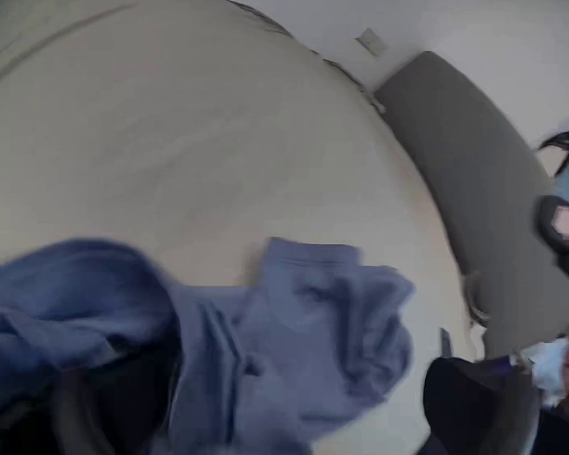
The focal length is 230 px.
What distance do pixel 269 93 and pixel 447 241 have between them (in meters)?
0.763

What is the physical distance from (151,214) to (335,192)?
0.267m

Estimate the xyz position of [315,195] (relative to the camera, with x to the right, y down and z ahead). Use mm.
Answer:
(42, -43, 310)

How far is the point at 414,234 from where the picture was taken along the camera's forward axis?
0.525 metres

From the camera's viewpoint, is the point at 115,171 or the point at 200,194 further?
the point at 200,194

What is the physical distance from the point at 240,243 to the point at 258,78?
34.7 centimetres

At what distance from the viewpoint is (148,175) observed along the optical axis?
0.170 m

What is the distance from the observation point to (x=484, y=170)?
649 millimetres

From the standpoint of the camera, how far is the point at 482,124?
2.188ft

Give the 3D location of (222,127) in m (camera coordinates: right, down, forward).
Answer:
(-0.073, -0.118, 0.253)

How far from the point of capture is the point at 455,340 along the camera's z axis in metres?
0.422

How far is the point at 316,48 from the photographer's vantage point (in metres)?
0.991

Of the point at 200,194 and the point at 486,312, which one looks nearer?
the point at 200,194

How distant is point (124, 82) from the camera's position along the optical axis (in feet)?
0.612

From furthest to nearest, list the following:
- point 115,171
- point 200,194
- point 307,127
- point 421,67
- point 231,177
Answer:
point 421,67 > point 307,127 > point 231,177 > point 200,194 > point 115,171

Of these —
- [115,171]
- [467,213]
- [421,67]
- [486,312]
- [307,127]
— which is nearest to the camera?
[115,171]

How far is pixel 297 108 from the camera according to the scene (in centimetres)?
42.0

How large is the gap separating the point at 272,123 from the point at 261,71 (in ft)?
0.582

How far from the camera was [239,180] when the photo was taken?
0.234 meters

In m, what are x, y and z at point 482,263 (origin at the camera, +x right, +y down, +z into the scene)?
(0.684, 0.112, 0.602)

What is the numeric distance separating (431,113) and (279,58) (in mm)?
791

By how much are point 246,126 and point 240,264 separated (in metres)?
0.188

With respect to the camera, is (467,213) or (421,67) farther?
(421,67)
